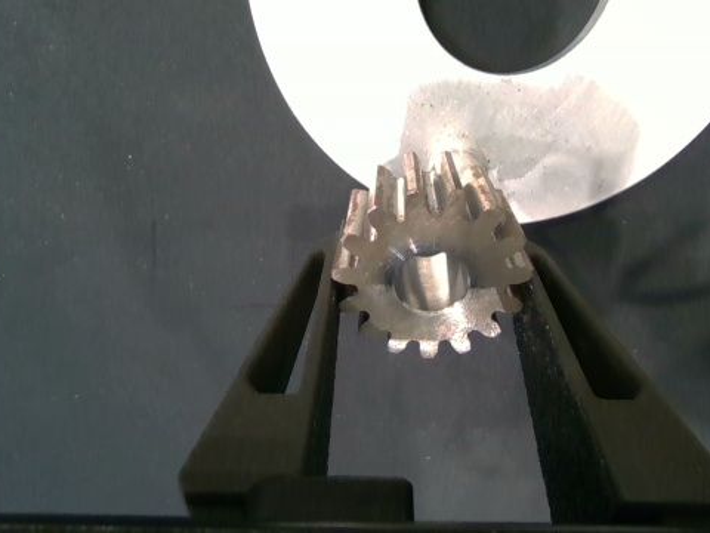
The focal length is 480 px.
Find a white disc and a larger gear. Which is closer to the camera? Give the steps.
White disc: pixel (576, 125), depth ≈ 14.1 cm
Larger gear: pixel (401, 224), depth ≈ 9.9 cm
Comparison: 9.9 < 14.1
Closer to the camera: larger gear
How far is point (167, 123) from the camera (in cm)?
14.9
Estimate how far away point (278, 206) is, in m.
0.160
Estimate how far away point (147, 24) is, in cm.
13.7
